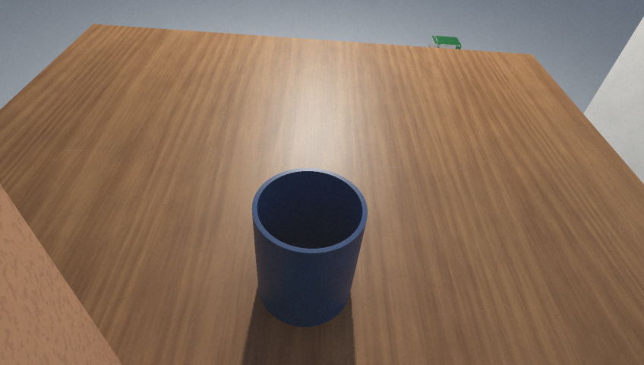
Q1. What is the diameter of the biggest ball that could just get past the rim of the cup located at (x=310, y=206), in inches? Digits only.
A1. 2.6

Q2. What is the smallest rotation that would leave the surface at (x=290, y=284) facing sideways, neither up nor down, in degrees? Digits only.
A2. 0

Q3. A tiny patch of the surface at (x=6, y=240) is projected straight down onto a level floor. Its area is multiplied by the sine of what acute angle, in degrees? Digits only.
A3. 0

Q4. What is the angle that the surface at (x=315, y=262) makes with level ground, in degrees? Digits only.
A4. 90

